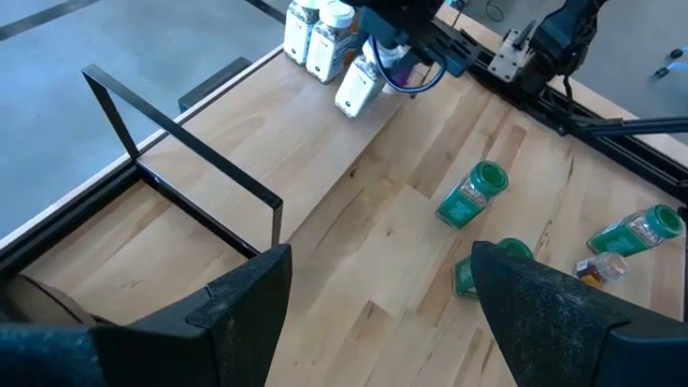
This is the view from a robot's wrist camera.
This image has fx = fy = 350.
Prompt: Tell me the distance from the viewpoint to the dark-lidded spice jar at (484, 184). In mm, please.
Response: 416

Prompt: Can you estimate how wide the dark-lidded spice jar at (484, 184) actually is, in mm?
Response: 44

